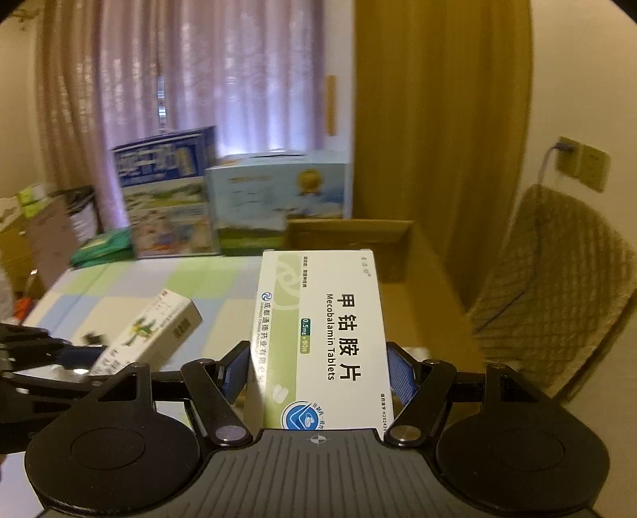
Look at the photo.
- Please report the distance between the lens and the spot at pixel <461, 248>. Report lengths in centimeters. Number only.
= 80.2
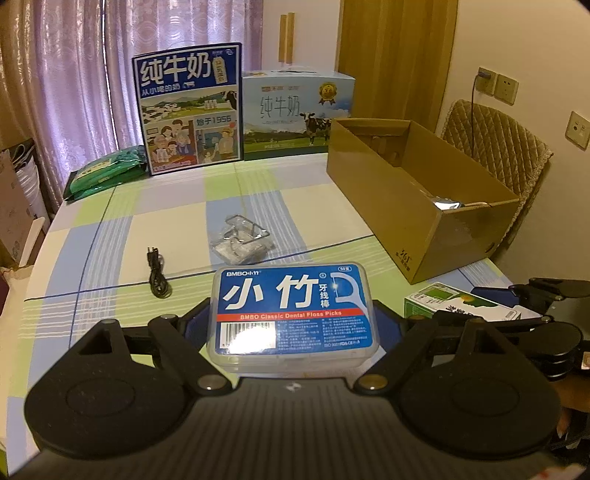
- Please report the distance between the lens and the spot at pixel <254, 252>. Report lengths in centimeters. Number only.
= 37.8
